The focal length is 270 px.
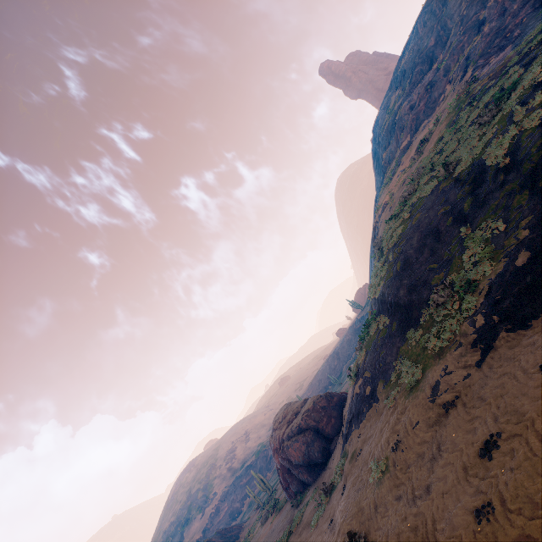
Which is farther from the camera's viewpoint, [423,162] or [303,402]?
[303,402]

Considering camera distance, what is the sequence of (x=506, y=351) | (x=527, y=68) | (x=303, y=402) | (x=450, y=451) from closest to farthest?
(x=450, y=451)
(x=506, y=351)
(x=527, y=68)
(x=303, y=402)

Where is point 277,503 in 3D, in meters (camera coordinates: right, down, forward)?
(0.62, 22.56, 26.30)

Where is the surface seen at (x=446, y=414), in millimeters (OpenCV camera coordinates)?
(5390, 4403, 8312)

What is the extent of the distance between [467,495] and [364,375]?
961 cm

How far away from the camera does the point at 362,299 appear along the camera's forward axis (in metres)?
75.2

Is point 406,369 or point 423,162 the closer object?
point 406,369

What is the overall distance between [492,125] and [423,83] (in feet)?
93.2

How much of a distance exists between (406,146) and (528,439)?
36268 millimetres

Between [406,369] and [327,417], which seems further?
[327,417]

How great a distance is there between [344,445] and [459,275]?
1138cm

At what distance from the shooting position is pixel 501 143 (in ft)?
38.8

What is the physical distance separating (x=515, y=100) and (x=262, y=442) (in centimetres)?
7128

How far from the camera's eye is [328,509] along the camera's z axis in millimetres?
13086

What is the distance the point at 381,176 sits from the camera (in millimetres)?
54406

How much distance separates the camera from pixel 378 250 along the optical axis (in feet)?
65.1

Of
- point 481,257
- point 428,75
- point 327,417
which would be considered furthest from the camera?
point 428,75

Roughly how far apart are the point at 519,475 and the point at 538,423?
110cm

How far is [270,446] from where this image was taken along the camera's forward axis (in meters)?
24.5

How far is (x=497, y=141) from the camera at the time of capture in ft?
39.8

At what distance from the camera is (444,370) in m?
9.30

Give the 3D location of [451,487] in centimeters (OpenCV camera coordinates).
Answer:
(430, 515, 645)

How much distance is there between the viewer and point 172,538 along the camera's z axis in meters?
60.2
